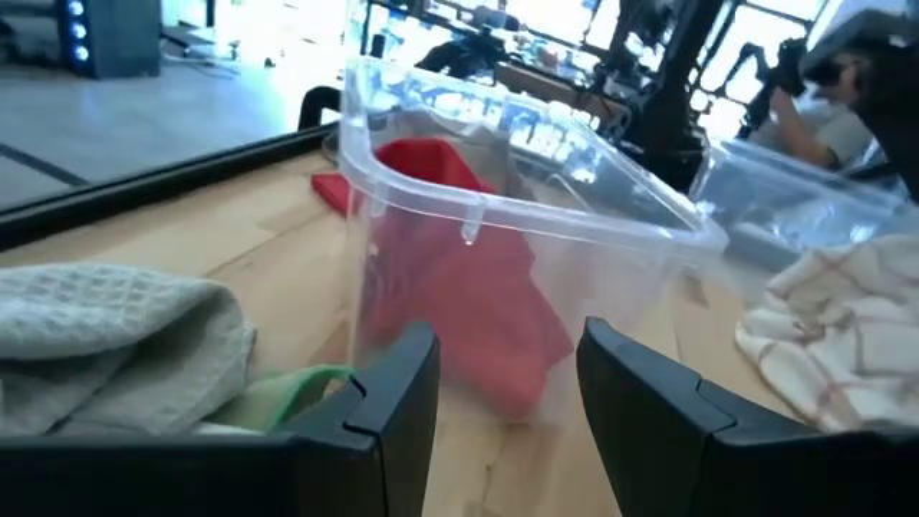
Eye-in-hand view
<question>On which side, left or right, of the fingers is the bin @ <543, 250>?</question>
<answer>right</answer>
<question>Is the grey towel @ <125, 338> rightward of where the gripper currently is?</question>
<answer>no</answer>
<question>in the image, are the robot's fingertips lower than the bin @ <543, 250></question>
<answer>yes</answer>
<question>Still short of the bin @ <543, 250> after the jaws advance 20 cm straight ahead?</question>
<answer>no</answer>
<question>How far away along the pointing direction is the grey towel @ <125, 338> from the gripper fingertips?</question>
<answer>0.054 m</answer>
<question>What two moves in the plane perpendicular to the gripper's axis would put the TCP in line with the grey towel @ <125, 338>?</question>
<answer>left: 0.136 m, down: 0.029 m</answer>
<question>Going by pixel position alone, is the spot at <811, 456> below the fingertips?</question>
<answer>yes</answer>
